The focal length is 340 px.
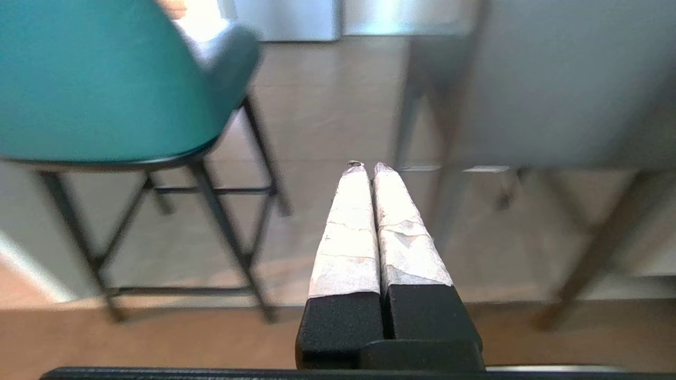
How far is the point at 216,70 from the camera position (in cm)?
54.0

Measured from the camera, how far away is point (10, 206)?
2.452 ft

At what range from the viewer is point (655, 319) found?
904mm

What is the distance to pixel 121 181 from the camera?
1.138 meters

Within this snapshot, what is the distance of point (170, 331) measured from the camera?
2.876 feet

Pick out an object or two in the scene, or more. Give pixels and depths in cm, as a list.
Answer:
- teal stool (100,79): 38.2 cm
- grey stool (554,90): 42.6 cm

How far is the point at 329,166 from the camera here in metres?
1.342

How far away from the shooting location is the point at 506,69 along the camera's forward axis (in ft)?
1.348

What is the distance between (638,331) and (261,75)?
1.839 m

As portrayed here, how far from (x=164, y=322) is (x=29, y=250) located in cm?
34.9

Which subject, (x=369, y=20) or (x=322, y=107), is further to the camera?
(x=369, y=20)

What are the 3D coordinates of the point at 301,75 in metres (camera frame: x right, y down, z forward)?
(-0.204, -0.644, 1.862)

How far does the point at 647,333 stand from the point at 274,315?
964mm

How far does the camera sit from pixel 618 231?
61.4cm

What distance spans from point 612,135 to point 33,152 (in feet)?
2.633

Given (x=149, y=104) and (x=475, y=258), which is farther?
(x=475, y=258)

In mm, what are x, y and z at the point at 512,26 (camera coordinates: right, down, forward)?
(191, -185, 376)

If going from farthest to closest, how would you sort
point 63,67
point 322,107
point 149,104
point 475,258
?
point 322,107, point 475,258, point 149,104, point 63,67
